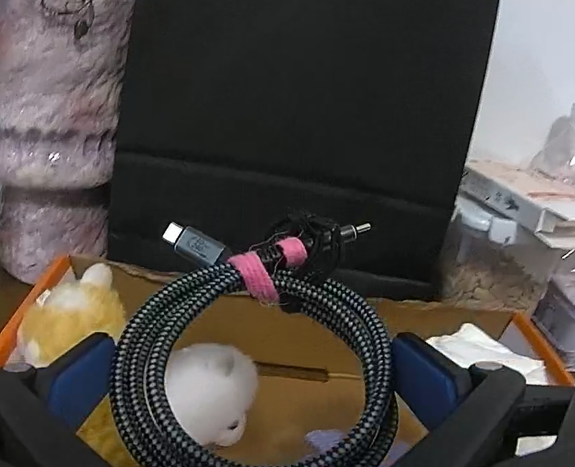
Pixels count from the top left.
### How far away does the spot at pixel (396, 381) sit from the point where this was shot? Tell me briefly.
About 5.5 inches from the camera.

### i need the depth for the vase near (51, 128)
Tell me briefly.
About 12.8 inches.

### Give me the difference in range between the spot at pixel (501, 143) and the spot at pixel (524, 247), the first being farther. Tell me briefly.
Something like 3.4 inches.

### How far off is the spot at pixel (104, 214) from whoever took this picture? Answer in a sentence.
It's roughly 15.6 inches from the lens.

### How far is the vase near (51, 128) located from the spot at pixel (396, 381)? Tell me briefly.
Around 11.6 inches.

